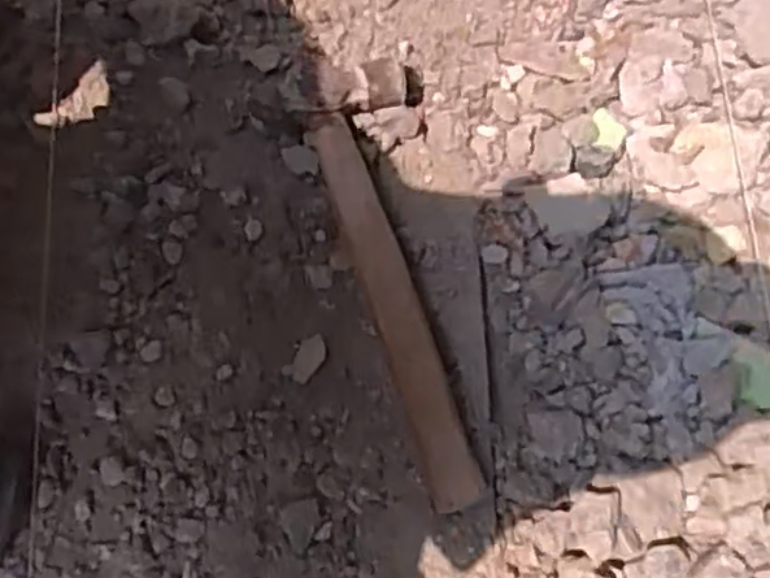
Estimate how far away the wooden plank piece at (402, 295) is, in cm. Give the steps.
Endpoints: (327, 113), (464, 513)
Actual size: about 28.3 cm
Size in the image = sqrt((464 - 327)^2 + (513 - 113)^2) = 423 px
Focal length: about 840 px
Depth = focal length * actual size / size in the image = 840 * 28.3 / 423 = 56.2 cm
